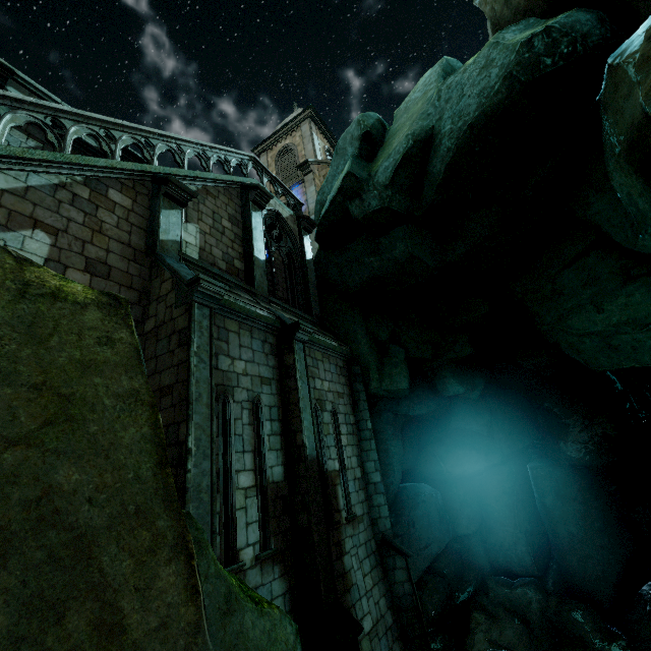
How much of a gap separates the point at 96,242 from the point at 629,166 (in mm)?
9935

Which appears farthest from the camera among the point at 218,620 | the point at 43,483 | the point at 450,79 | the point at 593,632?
the point at 593,632

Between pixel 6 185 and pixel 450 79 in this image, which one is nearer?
pixel 6 185

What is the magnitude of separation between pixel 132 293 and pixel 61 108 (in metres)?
3.97

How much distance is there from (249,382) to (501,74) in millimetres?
8369

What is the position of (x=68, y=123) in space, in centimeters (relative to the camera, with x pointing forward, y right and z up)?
(680, -537, 422)

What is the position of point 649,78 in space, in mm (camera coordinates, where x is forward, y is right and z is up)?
(4707, 4685, 3567)

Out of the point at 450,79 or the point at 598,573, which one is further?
the point at 598,573

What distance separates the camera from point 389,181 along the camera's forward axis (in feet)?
29.9

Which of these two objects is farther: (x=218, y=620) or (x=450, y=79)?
(x=450, y=79)

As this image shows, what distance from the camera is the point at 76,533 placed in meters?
1.30

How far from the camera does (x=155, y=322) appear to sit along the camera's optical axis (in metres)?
6.54

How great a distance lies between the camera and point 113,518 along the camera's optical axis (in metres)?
1.43

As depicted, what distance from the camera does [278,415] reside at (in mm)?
7965

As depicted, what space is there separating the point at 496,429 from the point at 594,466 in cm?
419

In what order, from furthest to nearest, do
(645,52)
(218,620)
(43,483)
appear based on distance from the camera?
(645,52)
(218,620)
(43,483)

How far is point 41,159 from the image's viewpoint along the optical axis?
235 inches

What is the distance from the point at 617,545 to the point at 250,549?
16474 millimetres

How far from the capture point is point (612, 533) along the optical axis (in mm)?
13883

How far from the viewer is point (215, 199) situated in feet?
33.8

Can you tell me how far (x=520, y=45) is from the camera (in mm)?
6258

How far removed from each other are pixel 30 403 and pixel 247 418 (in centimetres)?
583

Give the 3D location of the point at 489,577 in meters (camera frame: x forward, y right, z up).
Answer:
(15.00, 7.57, -11.60)
